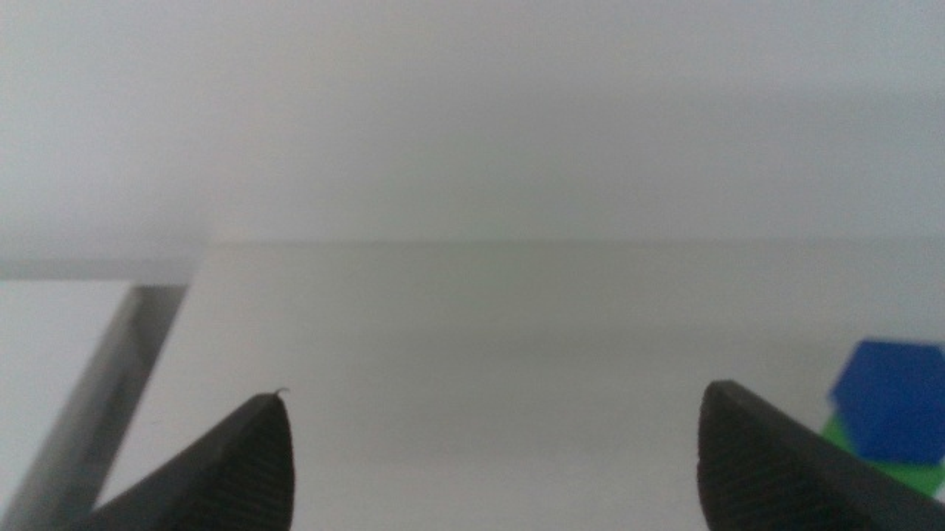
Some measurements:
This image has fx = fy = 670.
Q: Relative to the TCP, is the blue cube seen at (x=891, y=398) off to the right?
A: Yes
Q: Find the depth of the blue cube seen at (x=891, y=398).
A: Approximately 36.8 cm
